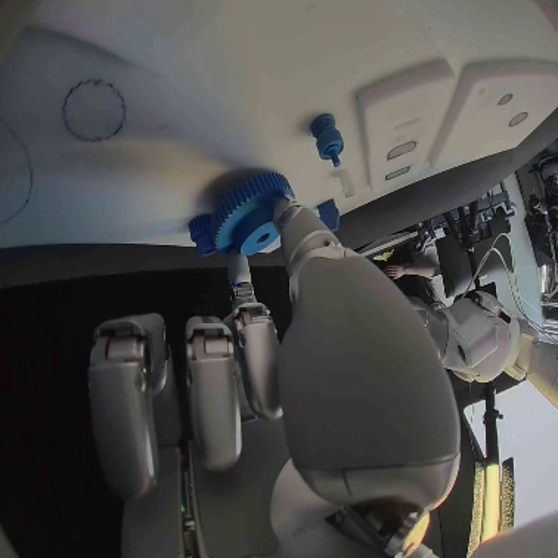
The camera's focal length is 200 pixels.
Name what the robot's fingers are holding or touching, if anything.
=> a large blue gear
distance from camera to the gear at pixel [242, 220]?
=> 5.1 inches
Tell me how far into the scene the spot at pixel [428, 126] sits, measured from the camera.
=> 3.7 inches
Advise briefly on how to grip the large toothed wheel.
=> pinch it gently by its rim
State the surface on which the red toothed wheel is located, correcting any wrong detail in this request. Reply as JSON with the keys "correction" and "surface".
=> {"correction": "the toothed wheel is blue, not red", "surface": "white tabletop"}
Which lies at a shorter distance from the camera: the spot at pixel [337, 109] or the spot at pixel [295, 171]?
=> the spot at pixel [337, 109]
